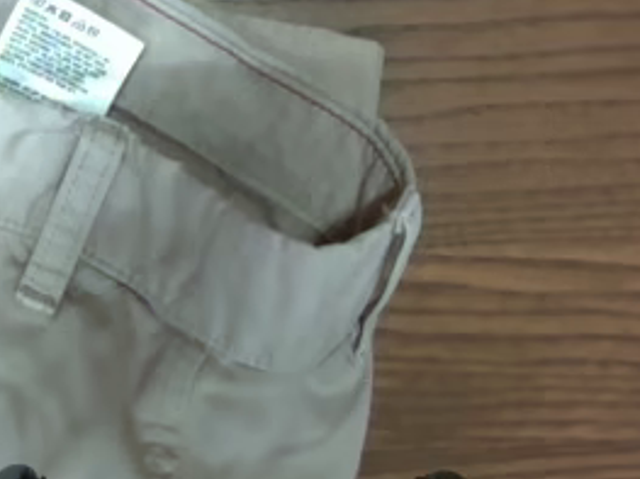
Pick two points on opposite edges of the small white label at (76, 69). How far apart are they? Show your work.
Actual span ≈ 3.8 cm
Edge pixels: (4, 30), (117, 92)
Span in the image = sqrt((117 - 4)^2 + (92 - 30)^2) = 129 px
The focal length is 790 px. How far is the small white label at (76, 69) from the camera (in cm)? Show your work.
Distance from the camera = focal length * actual span / span in the image = 790 * 3.8 / 129 = 23.3 cm
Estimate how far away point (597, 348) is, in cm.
28.8
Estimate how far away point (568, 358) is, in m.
0.29
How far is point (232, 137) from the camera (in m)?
0.25
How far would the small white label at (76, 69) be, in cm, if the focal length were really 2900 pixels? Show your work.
Distance from the camera = focal length * actual span / span in the image = 2900 * 3.8 / 129 = 85.4 cm
